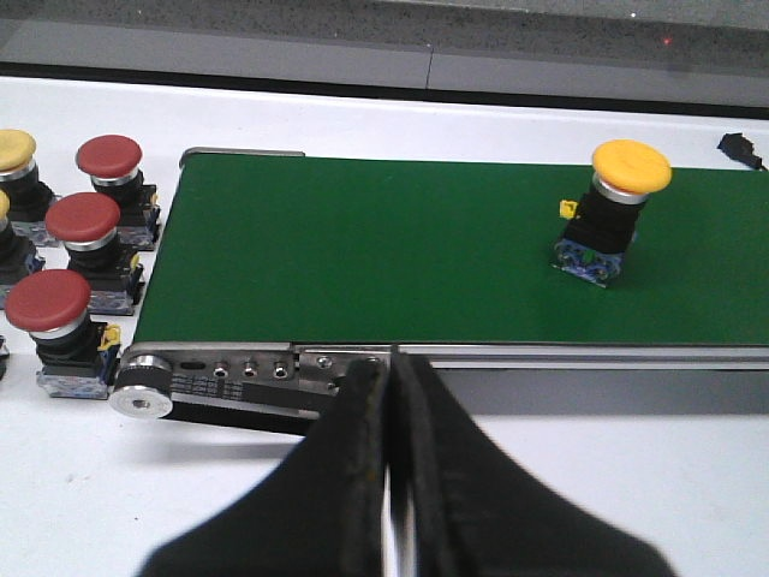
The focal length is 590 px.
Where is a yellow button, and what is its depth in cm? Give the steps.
Pixel: (629, 165)
Opposite edges: (595, 152), (669, 180)
Span in the image = √((669 - 595)² + (180 - 152)²) = 79 px
Real span ≈ 3.7 cm
Depth = focal length × real span / span in the image = 590 × 3.7 / 79 = 27.6 cm
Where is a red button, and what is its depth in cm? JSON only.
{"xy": [46, 299], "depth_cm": 28.9}
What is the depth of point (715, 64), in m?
0.557
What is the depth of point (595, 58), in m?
0.547
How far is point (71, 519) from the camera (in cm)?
29.0
